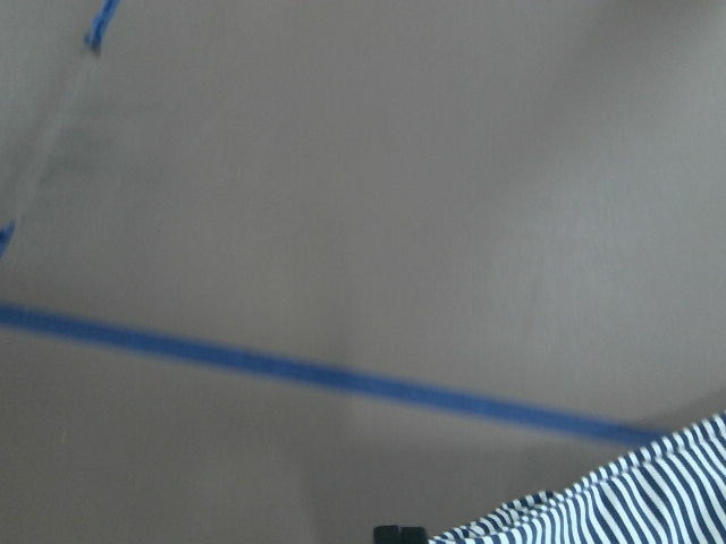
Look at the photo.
Q1. Can you tell me which is farther away, pixel (x=269, y=36) or pixel (x=98, y=294)?
A1. pixel (x=269, y=36)

Q2. How far from the camera would you say pixel (x=593, y=319) is?
A2. about 25.8 centimeters

Q3. How far back from the lens is pixel (x=118, y=338)?
A3. about 23.5 centimeters

